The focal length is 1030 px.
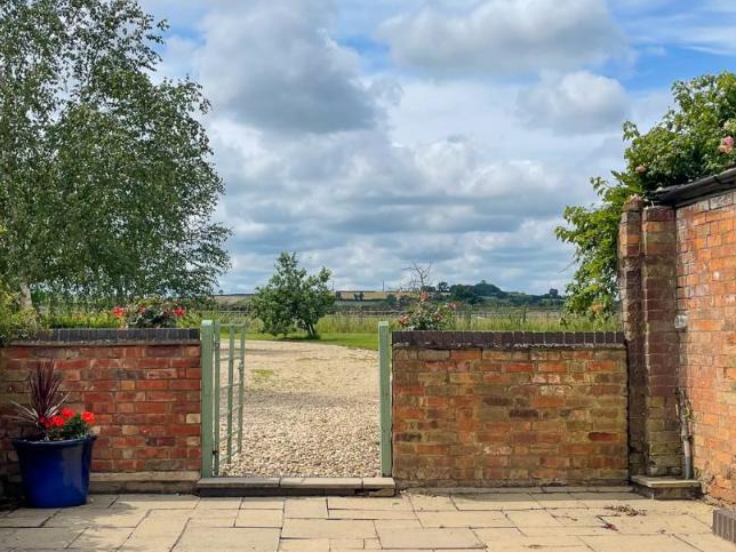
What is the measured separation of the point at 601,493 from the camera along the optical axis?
771 cm

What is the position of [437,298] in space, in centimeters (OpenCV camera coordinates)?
(57, 18, 858)

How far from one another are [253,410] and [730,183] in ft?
24.2

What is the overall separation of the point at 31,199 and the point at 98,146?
107 cm

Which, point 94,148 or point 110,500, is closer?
point 110,500

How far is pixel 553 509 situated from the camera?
717cm

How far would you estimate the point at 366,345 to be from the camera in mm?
27001

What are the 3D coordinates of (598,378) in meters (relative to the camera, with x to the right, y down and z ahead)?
(1.70, 0.75, 7.77)

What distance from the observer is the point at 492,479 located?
772 cm

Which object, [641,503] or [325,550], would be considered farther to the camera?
[641,503]

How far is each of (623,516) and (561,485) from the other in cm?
85

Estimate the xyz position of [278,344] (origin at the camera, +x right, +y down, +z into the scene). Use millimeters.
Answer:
(-2324, 1749, 26693)

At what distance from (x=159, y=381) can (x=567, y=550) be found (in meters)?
3.19

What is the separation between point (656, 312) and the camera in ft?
25.7

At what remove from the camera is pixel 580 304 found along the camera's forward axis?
9701 mm

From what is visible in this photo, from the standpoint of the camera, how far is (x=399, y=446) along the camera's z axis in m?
7.67

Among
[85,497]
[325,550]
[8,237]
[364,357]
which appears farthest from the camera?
[364,357]

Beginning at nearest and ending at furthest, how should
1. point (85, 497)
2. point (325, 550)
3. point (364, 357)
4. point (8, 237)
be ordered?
point (325, 550)
point (85, 497)
point (8, 237)
point (364, 357)

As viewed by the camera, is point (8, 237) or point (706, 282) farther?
point (8, 237)

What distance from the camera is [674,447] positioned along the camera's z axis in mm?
7767

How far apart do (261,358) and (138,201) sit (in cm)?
841

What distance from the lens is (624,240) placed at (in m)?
7.91

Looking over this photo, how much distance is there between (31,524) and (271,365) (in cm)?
1288
